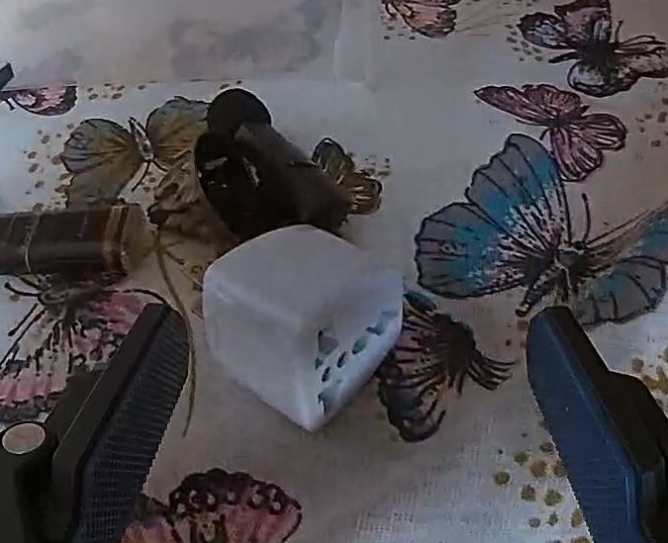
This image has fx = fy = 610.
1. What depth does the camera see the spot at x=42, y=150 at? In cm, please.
Approx. 21 cm
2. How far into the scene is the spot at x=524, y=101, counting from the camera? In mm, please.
Approx. 208 mm
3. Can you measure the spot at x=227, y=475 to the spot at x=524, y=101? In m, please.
Approx. 0.16 m
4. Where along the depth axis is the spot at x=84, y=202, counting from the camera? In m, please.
Approx. 0.20 m
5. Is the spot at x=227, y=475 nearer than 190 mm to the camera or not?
Yes
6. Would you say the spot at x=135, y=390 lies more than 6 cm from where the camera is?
Yes
